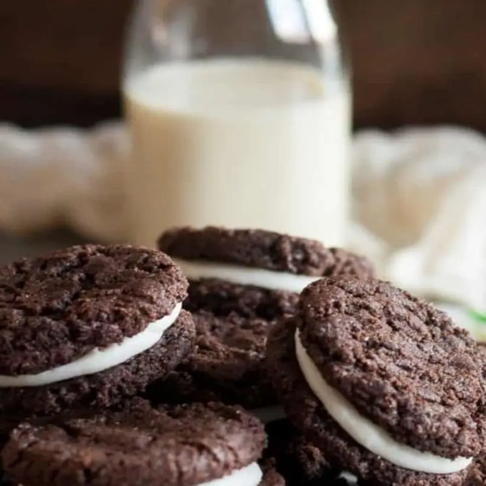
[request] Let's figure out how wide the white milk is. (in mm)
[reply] 76mm
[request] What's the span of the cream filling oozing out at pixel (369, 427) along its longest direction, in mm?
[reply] 46mm
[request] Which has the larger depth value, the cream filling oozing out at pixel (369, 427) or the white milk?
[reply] The white milk
